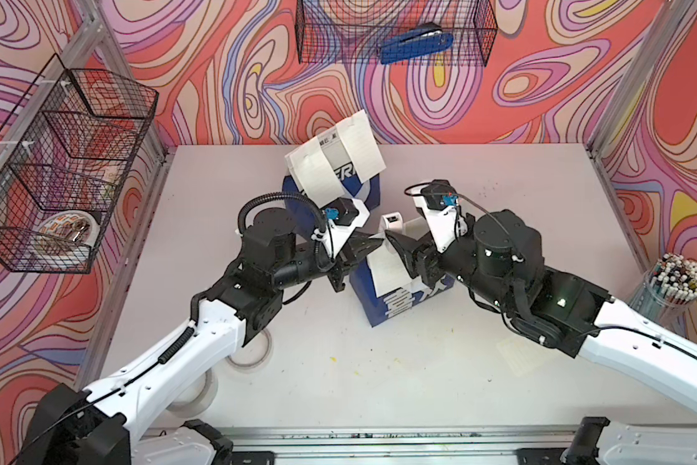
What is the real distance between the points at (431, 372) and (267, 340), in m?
0.316
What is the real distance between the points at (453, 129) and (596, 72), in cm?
36.1
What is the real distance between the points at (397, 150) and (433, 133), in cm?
11.0
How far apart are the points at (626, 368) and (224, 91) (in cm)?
98.9
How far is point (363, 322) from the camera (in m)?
0.910
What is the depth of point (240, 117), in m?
1.191
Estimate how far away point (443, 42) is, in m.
0.886
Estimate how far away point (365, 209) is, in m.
0.653
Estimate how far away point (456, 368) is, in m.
0.871
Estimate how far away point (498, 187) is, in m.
1.150
